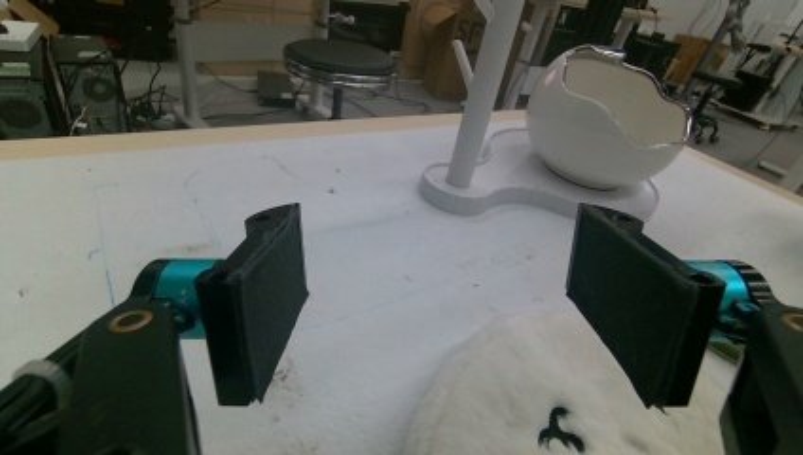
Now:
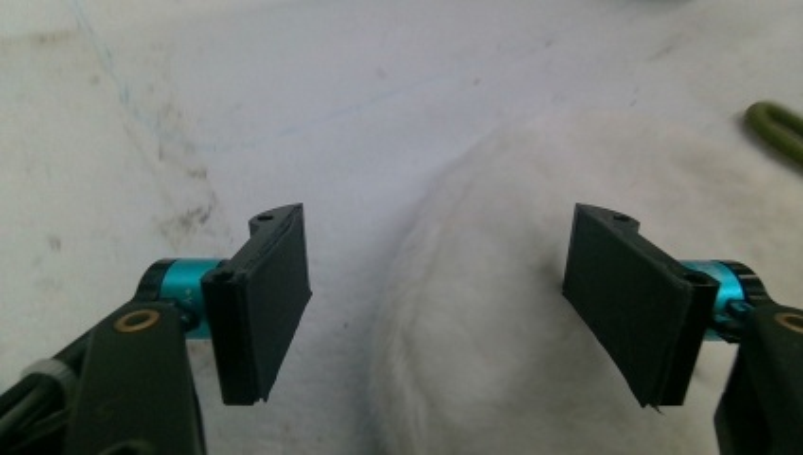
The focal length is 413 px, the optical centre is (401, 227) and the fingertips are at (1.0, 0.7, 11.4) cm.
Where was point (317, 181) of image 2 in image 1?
[361, 355]
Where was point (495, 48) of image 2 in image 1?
[489, 260]
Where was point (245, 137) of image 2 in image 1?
[313, 321]
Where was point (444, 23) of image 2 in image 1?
[452, 241]
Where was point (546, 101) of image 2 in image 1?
[527, 301]
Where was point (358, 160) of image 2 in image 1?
[390, 340]
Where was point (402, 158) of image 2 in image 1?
[421, 341]
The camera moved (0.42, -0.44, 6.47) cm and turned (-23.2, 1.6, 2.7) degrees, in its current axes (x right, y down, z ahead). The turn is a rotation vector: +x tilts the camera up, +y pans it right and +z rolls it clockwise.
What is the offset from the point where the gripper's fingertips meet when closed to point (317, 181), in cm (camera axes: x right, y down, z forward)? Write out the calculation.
Match in image 1: (361, 355)
Lens distortion: small
Corrected for the turn = (361, 355) rotated by (23.2, -1.6, -2.7) degrees = (353, 186)
Disparity in x = 353 - 317 = 36 px
Pixels from centre = 353 - 401 = -48 px
Depth = (focal length × move right - pixels from centre × move ahead) / disparity = (413 × 0.42 - (-48) × 6.47) / 36 = (173.46 - (-310.56)) / 36 = 484.02 / 36 = 13.4 cm
Right of the camera = (x - centre x) × depth / focal length = (317 - 401) × 13.4 / 413 = -2.7 cm
Down from the camera = (y - centre y) × depth / focal length = (181 - 227) × 13.4 / 413 = -1.5 cm
From the fingertips = (right, down, depth) - fingertips = (-2.7, -1.5, 13.4) - (1.0, 0.7, 11.4) = (-3.7, -2.2, 2.0) cm
Would closing now pinch that exact spot? no
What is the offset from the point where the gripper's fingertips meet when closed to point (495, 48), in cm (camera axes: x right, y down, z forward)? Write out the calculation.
Match in image 1: (489, 260)
Lens distortion: small
Corrected for the turn = (489, 260) rotated by (23.2, -1.6, -2.7) degrees = (479, 84)
Disparity in y = 84 - 48 = 36 px
Pixels from centre = 84 - 227 = -143 px
Depth = (focal length × move down - pixels from centre × move ahead) / disparity = (413 × (-0.44) - (-143) × 6.47) / 36 = (-181.72 - (-925.21)) / 36 = 743.49 / 36 = 20.7 cm
Right of the camera = (x - centre x) × depth / focal length = (495 - 401) × 20.7 / 413 = 4.7 cm
Down from the camera = (y - centre y) × depth / focal length = (48 - 227) × 20.7 / 413 = -9.0 cm
From the fingertips = (right, down, depth) - fingertips = (4.7, -9.0, 20.7) - (1.0, 0.7, 11.4) = (3.7, -9.7, 9.3) cm
Would closing now pinch that exact spot? no
